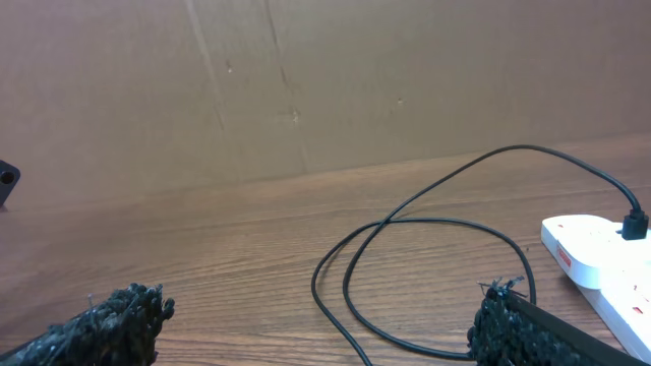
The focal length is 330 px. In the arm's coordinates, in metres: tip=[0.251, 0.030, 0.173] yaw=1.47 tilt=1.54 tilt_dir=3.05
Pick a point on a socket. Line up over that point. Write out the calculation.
Socket: at (600, 258)
Spot straight below the gripper: below the picture
Gap right in the picture ≈ 0.193 m
Gap up in the picture ≈ 0.135 m
Picture right, in the arm's axes = (cos(yaw), sin(yaw)) = (cos(1.47), sin(1.47)) = (0.101, 0.995)
Picture up, in the arm's axes = (-sin(yaw), cos(yaw)) = (-0.995, 0.101)
Move = gap right × picture right + gap up × picture up = 0.193 × (0.101, 0.995) + 0.135 × (-0.995, 0.101) = (-0.115, 0.206) m
Target = tip + move = (0.251, 0.030) + (-0.115, 0.206) = (0.136, 0.236) m
Length of the move = √((-0.115)² + 0.206²) = 0.236 m
Lined up already (within 0.02 m)? 0.236 ≥ 0.02, so no
